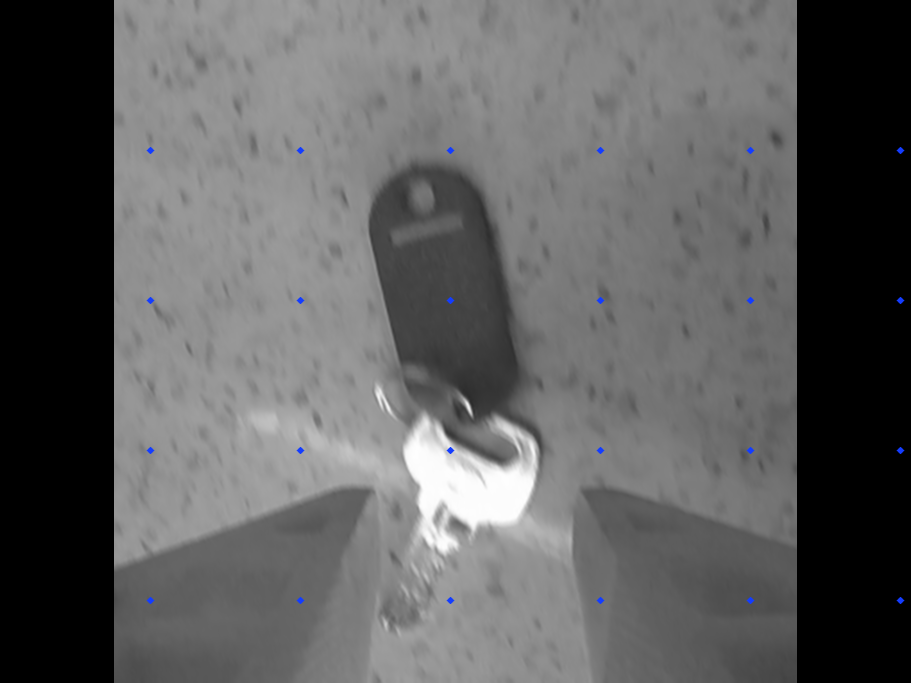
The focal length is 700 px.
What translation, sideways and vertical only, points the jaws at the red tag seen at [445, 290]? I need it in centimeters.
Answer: Shift 0.5 centimeters to the left and 1.2 centimeters up.
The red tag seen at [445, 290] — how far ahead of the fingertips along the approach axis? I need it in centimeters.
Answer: Around 4.2 centimeters forward.
